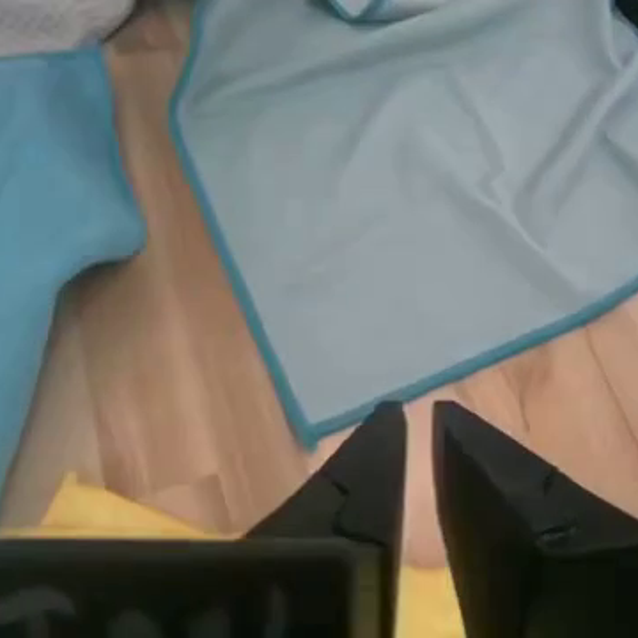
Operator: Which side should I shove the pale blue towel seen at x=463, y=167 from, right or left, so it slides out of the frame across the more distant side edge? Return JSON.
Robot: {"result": "right"}
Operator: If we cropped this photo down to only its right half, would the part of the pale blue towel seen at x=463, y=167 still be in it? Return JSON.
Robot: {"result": "yes"}
